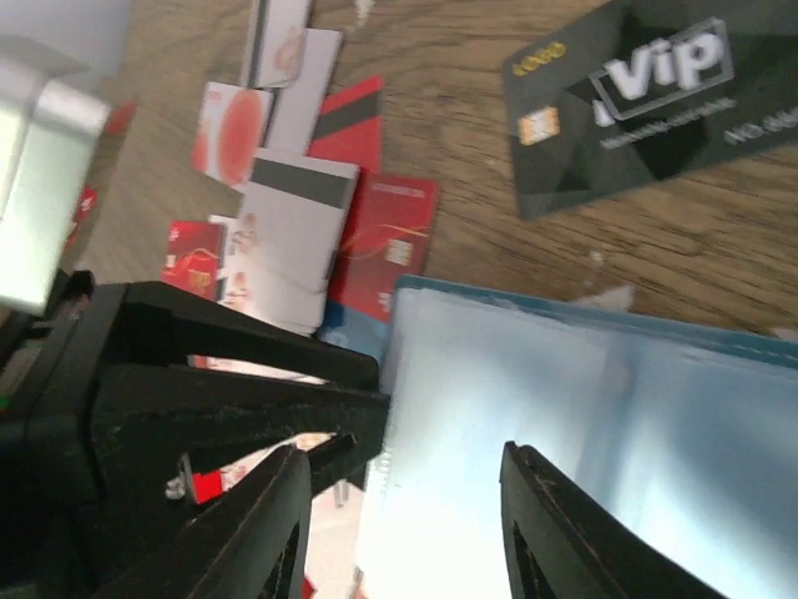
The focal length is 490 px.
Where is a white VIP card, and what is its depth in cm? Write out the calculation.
Pixel: (297, 105)
Endpoints: (283, 150), (322, 30)
Apparent size = √((322 - 283)² + (150 - 30)²) = 126 px
Actual size ≈ 5.7 cm
Distance = focal length · actual size / apparent size = 490 · 5.7 / 126 = 22.2 cm
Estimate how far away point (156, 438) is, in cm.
10.1
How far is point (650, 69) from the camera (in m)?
0.122
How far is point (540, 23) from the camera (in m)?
0.145
